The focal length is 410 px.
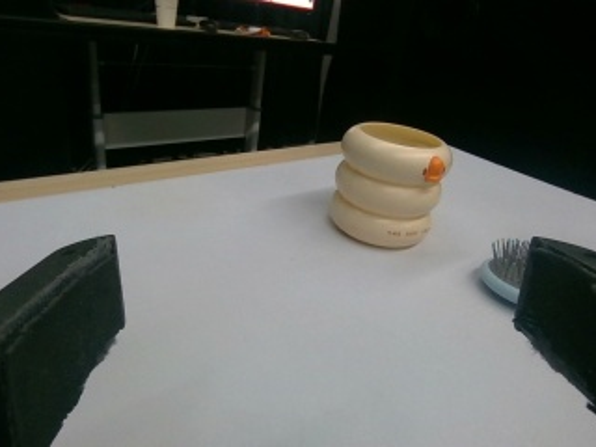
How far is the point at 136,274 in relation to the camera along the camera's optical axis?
0.985 ft

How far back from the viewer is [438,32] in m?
1.503

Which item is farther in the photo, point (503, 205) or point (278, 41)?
point (278, 41)

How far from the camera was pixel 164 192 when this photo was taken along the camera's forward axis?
16.78 inches

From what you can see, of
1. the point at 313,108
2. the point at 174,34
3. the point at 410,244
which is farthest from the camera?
the point at 313,108

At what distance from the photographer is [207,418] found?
209mm

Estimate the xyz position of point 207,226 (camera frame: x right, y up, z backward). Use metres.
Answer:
(-0.086, -0.003, -0.381)

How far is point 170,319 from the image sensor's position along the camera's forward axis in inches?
10.49

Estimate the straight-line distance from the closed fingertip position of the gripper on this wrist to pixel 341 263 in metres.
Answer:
0.249

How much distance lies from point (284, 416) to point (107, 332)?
0.540 feet

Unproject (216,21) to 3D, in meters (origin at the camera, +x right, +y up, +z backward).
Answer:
(-0.328, 0.816, -1.614)

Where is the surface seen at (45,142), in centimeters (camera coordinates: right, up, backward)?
(-83.9, 27.0, -130.6)

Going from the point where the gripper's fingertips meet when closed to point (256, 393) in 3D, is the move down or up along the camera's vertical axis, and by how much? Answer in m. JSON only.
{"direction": "down", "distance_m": 0.089}

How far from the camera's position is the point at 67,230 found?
1.110ft

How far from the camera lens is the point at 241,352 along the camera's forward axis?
0.251 m

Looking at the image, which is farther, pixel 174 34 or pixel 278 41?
pixel 278 41

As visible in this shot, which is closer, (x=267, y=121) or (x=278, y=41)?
(x=278, y=41)

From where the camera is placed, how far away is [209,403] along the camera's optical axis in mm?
216

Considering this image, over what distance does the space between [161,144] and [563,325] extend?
1.865 m

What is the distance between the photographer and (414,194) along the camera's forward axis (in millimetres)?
362

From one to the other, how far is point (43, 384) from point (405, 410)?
217 millimetres

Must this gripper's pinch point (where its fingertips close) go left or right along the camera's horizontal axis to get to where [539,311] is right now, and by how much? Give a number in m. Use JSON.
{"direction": "right", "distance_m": 0.047}

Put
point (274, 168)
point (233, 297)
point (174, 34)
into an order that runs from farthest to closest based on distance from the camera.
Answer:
point (174, 34) > point (274, 168) > point (233, 297)

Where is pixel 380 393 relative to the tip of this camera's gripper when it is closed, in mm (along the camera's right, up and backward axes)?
(44, -94, -128)

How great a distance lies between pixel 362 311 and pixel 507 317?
121 mm

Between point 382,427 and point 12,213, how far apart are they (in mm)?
347

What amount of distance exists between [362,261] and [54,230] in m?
0.268
